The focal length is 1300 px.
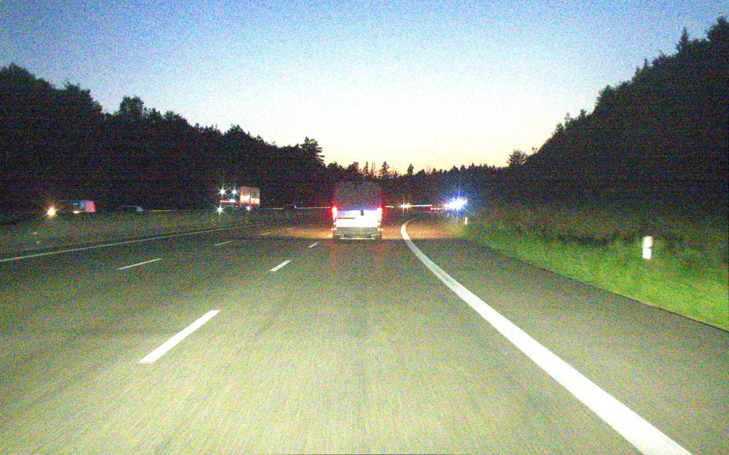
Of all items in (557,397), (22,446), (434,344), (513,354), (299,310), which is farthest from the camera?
(299,310)

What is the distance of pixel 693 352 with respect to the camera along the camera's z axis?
548 inches

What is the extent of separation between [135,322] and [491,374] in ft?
20.4

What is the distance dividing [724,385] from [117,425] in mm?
5497

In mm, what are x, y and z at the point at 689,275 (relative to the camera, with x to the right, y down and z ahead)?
(5230, 840, 20777)

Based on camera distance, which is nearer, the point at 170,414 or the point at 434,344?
the point at 170,414

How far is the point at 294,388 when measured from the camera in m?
10.9

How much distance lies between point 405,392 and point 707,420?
251 centimetres

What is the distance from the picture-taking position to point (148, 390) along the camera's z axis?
10.7m

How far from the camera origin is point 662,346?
14.5m

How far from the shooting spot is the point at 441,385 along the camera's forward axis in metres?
11.3

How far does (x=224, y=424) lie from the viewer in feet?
30.0

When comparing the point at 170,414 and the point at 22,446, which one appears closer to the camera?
the point at 22,446

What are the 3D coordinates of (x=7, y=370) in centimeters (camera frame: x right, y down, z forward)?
(-327, 135, 1199)

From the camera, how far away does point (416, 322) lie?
16999 mm

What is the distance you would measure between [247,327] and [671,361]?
17.9ft

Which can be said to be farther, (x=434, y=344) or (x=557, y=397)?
(x=434, y=344)

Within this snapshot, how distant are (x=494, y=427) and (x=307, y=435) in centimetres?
136

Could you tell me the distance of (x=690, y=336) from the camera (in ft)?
51.2

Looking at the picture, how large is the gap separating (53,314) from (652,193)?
117 feet

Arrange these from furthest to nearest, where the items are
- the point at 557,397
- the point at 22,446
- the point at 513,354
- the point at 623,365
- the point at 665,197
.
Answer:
the point at 665,197
the point at 513,354
the point at 623,365
the point at 557,397
the point at 22,446

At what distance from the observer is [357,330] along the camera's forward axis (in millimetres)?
16060

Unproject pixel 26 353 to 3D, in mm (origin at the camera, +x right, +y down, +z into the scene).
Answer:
(-3423, 1327, 13274)
